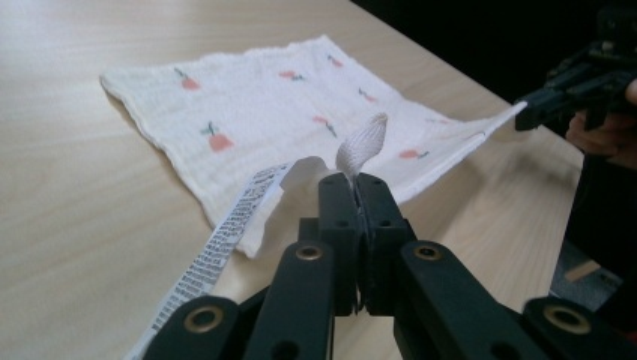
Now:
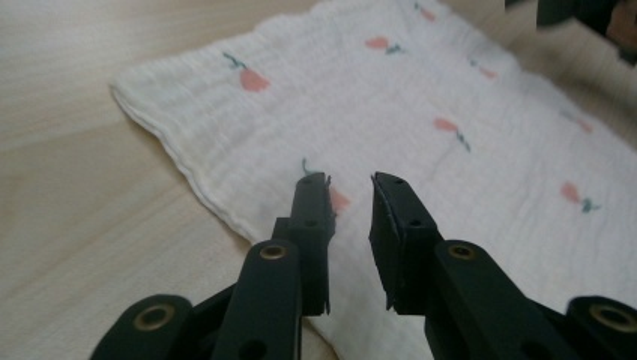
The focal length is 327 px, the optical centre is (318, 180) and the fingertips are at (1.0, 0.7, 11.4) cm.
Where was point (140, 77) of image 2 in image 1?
[118, 73]
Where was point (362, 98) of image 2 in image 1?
[264, 100]
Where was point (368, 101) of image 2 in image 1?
[268, 102]
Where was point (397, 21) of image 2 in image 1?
[308, 64]
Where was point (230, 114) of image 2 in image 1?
[170, 97]
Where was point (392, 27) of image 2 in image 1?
[304, 67]
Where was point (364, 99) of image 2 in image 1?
[265, 101]
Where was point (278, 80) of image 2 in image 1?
[208, 86]
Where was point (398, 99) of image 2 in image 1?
[291, 104]
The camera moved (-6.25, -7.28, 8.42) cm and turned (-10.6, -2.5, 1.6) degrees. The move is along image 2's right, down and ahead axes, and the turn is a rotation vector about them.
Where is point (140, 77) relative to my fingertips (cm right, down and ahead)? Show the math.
In image 1: (118, 73)
Lens distortion: small
With the camera's turn undone = (118, 73) rotated by (10.6, 2.5, -1.6) degrees = (118, 11)
Shift in y = 11 - 77 = -66 px
Pixels from centre = 11 - 180 = -169 px
Depth = (focal length * move down - pixels from centre * move ahead) / shift = (327 * (-7.28) - (-169) * 8.42) / (-66) = (-2380.56 - (-1422.98)) / (-66) = -957.58 / (-66) = 14.5 cm
Right of the camera = (x - centre x) * depth / focal length = (140 - 318) * 14.5 / 327 = -7.9 cm
Down from the camera = (y - centre y) * depth / focal length = (77 - 180) * 14.5 / 327 = -4.6 cm
From the fingertips = (right, down, depth) - fingertips = (-7.9, -4.6, 14.5) - (1.0, 0.7, 11.4) = (-8.9, -5.3, 3.1) cm
Between the fingers? no
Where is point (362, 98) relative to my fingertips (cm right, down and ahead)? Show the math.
In image 1: (264, 100)
Lens distortion: small
With the camera's turn undone = (264, 100) rotated by (10.6, 2.5, -1.6) degrees = (272, 34)
Shift in x = 272 - 362 = -90 px
Pixels from centre = 272 - 318 = -46 px
Depth = (focal length * move right - pixels from centre * move ahead) / shift = (327 * (-6.25) - (-46) * 8.42) / (-90) = (-2043.75 - (-387.32)) / (-90) = -1656.43 / (-90) = 18.4 cm
Right of the camera = (x - centre x) * depth / focal length = (362 - 318) * 18.4 / 327 = 2.5 cm
Down from the camera = (y - centre y) * depth / focal length = (98 - 180) * 18.4 / 327 = -4.6 cm
From the fingertips = (right, down, depth) - fingertips = (2.5, -4.6, 18.4) - (1.0, 0.7, 11.4) = (1.5, -5.3, 7.0) cm
Between the fingers? no
